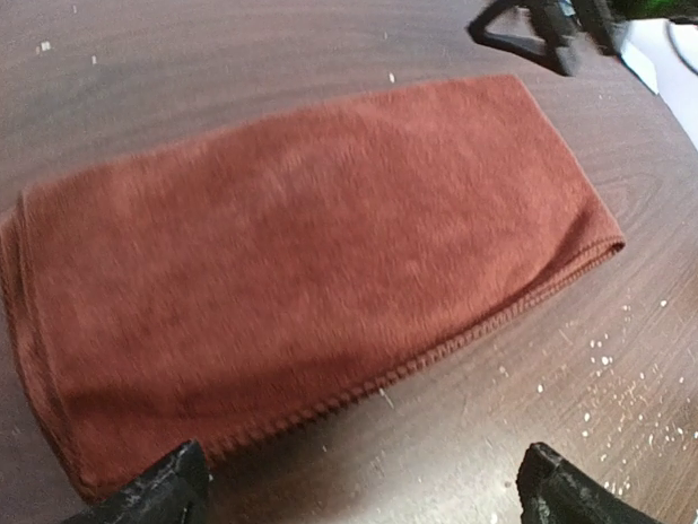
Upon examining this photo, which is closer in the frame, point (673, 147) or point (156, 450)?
point (156, 450)

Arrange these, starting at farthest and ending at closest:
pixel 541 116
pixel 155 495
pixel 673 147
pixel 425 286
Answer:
pixel 673 147, pixel 541 116, pixel 425 286, pixel 155 495

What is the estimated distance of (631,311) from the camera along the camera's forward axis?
0.216 meters

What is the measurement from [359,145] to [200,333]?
11.4cm

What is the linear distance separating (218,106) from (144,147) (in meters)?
0.047

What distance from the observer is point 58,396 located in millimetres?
109

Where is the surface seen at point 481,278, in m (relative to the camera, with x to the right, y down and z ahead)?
(0.063, 0.008, 0.173)

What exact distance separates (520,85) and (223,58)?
21.0 centimetres

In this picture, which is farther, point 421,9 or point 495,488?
point 421,9

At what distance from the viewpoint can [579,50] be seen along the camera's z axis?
0.365m

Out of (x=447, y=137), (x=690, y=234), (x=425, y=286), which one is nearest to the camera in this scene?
(x=425, y=286)

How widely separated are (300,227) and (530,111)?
19.1 cm

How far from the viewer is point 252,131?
0.577ft

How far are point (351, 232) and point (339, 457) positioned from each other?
96mm

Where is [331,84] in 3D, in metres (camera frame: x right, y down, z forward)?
(-0.011, -0.110, 0.219)

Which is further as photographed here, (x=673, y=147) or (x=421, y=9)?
(x=673, y=147)

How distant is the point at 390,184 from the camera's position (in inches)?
7.00

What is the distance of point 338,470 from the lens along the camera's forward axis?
140 mm

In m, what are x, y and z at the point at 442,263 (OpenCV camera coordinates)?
(0.043, 0.001, 0.170)

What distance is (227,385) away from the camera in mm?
130

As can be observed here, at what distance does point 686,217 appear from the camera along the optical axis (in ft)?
0.970

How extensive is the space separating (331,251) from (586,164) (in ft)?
0.783

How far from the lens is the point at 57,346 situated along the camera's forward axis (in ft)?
0.380
